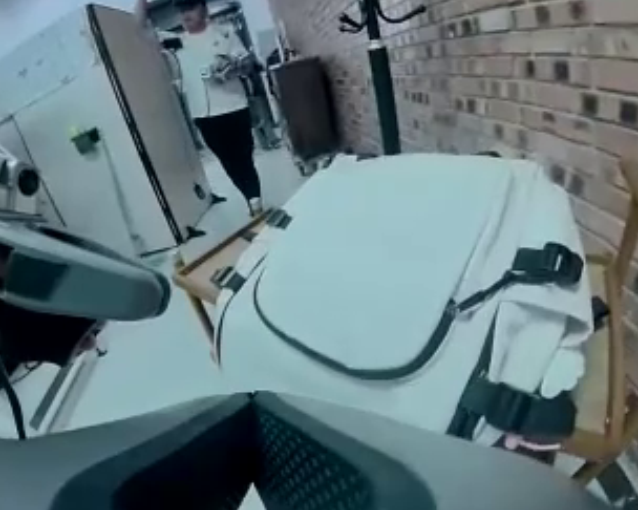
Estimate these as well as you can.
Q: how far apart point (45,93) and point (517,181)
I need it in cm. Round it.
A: 255 centimetres
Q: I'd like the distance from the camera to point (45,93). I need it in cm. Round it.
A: 149 centimetres
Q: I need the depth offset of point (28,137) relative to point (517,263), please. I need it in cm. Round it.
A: 135 centimetres
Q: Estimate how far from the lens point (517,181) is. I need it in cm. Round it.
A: 31 centimetres
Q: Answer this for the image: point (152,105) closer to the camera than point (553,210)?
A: no
